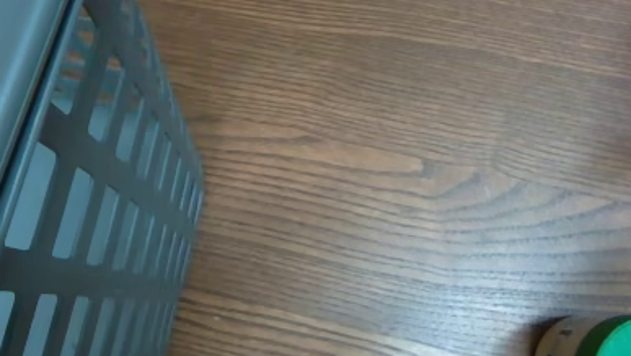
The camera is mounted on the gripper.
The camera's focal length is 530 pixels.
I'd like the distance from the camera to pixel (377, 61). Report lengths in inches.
Somewhere near 15.5in.

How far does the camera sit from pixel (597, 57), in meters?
Approximately 0.386m.

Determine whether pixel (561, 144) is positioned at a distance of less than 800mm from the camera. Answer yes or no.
yes

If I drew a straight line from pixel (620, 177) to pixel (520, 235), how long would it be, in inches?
Looks like 3.2in.

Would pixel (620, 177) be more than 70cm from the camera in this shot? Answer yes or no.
no

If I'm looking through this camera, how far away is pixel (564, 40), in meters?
Somewhere near 0.390m.

